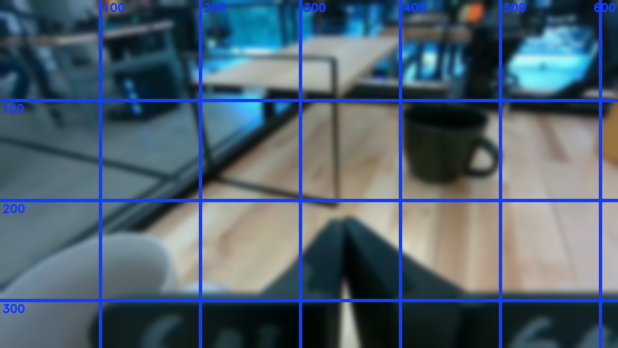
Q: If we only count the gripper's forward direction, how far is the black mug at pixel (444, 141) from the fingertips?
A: 27.8 cm
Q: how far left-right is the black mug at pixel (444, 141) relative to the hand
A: 15.1 cm right
